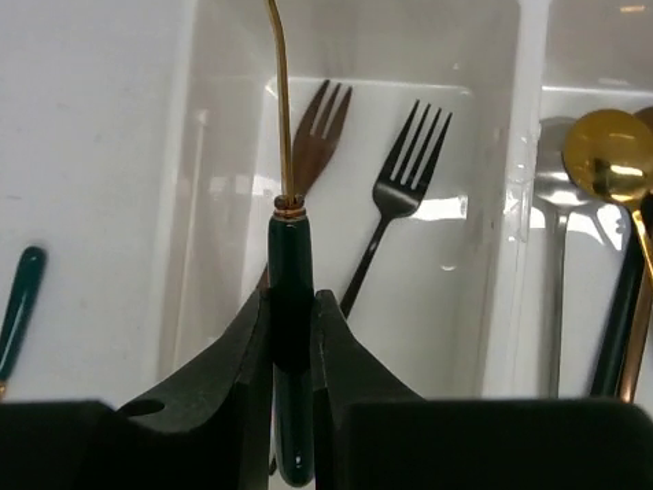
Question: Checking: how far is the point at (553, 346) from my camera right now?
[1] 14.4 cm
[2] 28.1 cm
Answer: [2] 28.1 cm

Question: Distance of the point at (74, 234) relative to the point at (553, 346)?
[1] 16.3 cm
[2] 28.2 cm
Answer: [2] 28.2 cm

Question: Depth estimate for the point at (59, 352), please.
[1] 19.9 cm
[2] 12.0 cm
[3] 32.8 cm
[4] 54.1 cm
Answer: [3] 32.8 cm

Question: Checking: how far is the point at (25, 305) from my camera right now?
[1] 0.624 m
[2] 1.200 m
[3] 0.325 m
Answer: [3] 0.325 m

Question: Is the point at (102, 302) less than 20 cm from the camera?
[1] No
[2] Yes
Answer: [1] No

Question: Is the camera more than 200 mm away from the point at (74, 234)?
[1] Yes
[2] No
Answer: [1] Yes

